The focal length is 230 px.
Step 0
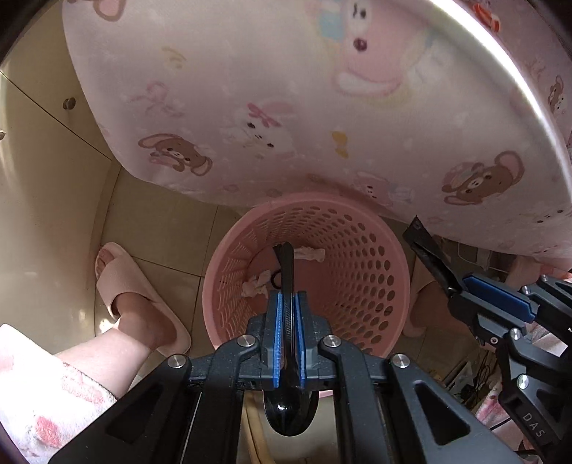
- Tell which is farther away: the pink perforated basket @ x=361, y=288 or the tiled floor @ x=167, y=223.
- The tiled floor.
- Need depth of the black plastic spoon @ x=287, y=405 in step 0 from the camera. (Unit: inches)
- 3.2in.
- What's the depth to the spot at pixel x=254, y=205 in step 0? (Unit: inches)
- 13.6in.
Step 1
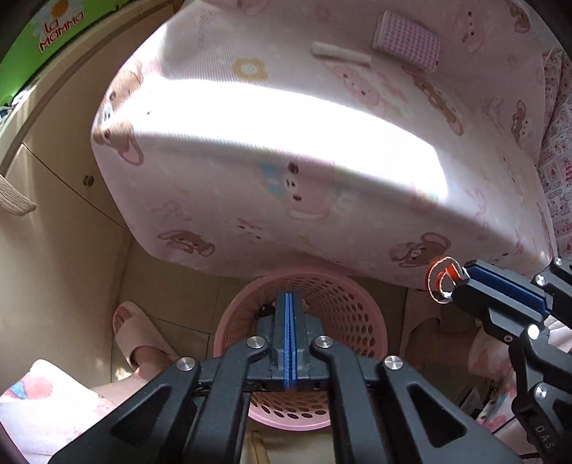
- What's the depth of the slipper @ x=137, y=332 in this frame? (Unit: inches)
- 14.2in.
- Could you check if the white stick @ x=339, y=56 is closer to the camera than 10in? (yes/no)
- Yes.
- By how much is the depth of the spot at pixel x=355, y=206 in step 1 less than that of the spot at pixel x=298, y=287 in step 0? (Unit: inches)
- 12.3in.
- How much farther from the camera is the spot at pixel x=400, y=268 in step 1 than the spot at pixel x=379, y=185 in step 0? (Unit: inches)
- 1.7in.
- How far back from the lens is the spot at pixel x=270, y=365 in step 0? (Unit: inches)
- 2.7in.
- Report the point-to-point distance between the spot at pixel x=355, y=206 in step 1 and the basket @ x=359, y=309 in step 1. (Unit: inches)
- 9.8in.
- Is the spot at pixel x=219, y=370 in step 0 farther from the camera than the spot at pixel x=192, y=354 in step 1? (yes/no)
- No.
